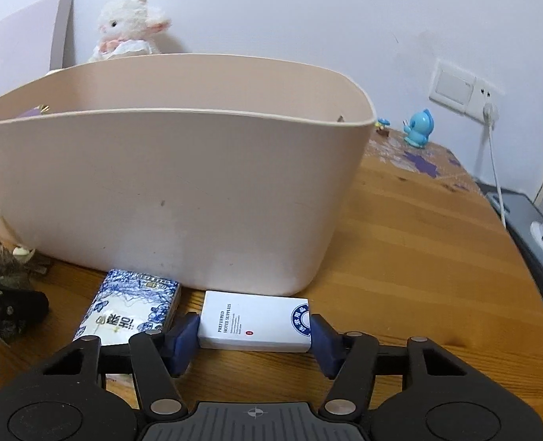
What's the z-distance of the spot at pixel <341, 406> from the camera?

5.5 centimetres

how much further back is the spot at pixel <52, 56> compared to the counter at <415, 260>

20.9 centimetres

What distance is the white box at <255, 325> from the camera at?

13.1 centimetres

